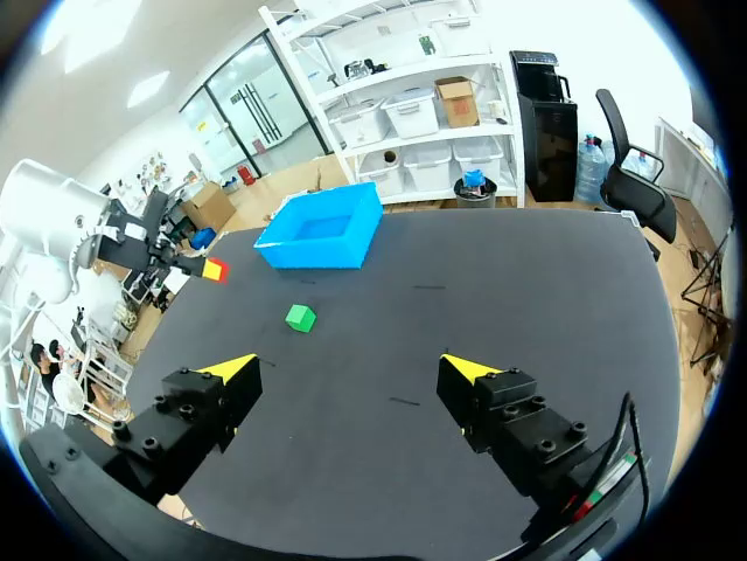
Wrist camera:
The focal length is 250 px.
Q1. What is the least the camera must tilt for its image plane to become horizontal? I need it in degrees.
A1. 45°

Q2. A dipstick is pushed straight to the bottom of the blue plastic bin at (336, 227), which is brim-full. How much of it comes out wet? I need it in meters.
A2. 0.069 m

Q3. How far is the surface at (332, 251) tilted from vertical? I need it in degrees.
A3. 2°

